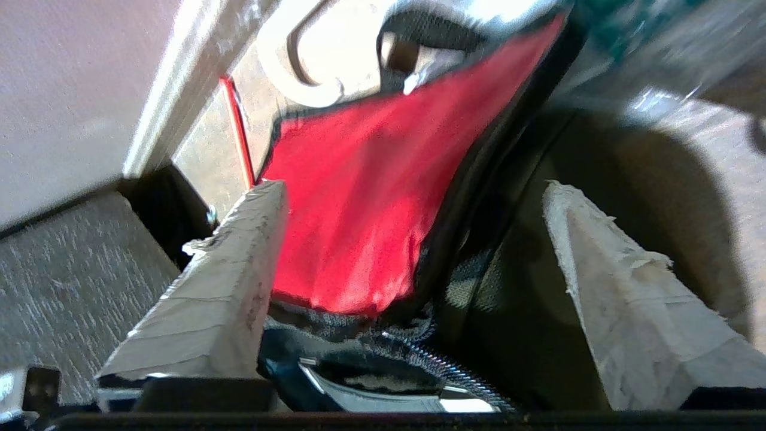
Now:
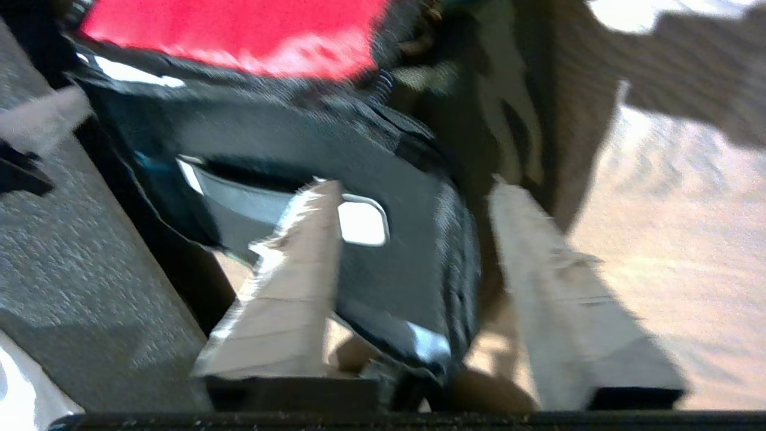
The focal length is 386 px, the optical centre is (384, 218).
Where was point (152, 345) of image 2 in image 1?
out of view
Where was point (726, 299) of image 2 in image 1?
out of view
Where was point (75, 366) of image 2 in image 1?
out of view
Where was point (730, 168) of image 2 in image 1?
out of view
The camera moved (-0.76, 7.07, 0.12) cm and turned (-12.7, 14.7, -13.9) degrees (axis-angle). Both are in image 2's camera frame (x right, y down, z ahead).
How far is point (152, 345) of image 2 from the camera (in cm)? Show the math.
Same point in image 1: out of view, so can't triangulate
Estimated depth ≈ 70.7 cm
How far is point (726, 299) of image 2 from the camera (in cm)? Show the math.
Same point in image 1: out of view, so can't triangulate
Estimated depth ≈ 27.1 cm
